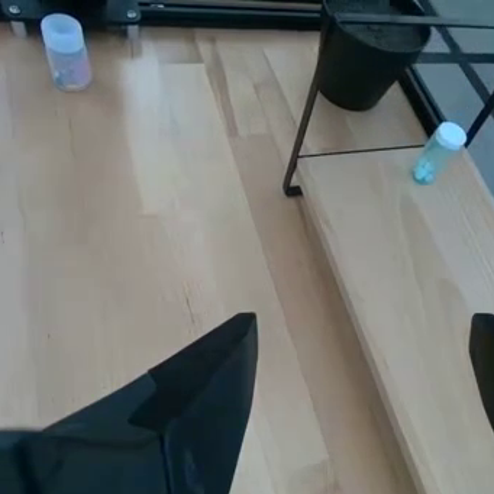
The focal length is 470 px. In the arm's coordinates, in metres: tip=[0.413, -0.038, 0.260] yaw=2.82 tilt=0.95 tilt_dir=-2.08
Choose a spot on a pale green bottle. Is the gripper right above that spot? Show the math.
Pale green bottle: pixel (438, 152)
Going straight down, the gripper lands at: (237, 485)
Error right in the picture ≈ 0.144 m
Error up in the picture ≈ 0.264 m
Picture right, in the arm's axes = (cos(yaw), sin(yaw)) = (cos(2.82), sin(2.82)) = (-0.949, 0.316)
Picture up, in the arm's axes = (-sin(yaw), cos(yaw)) = (-0.316, -0.949)
Move = error right * picture right + error up * picture up = 0.144 * (-0.949, 0.316) + 0.264 * (-0.316, -0.949) = (-0.220, -0.205) m
Goal = tip + move = (0.413, -0.038) + (-0.220, -0.205) = (0.193, -0.243) m
Length of the move = sqrt((-0.220)^2 + (-0.205)^2) = 0.301 m
Lined up (within 0.02 m)? 0.301 >= 0.02, so no
